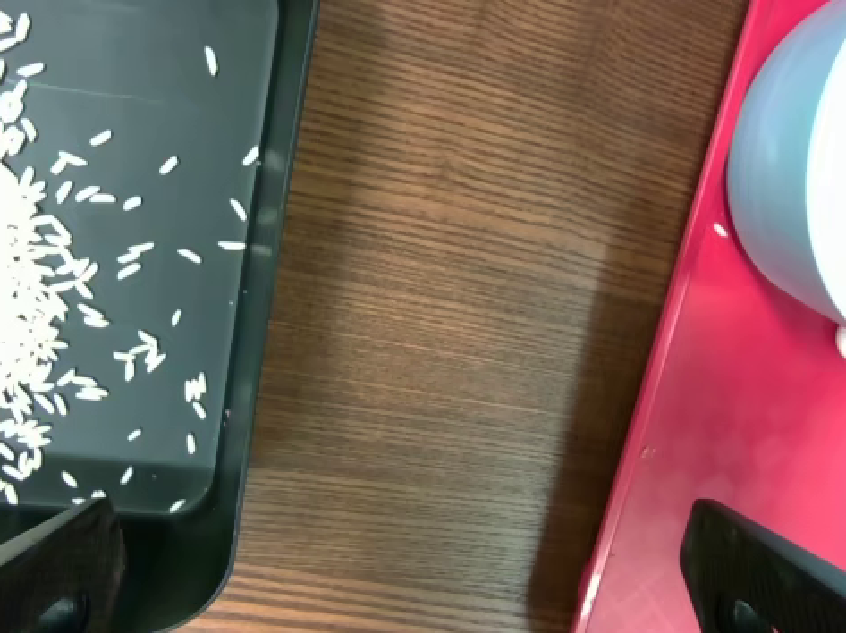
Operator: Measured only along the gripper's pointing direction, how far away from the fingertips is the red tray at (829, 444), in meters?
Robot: about 0.11m
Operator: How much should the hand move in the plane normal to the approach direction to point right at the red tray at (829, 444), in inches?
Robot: 7in to the right; 3in down
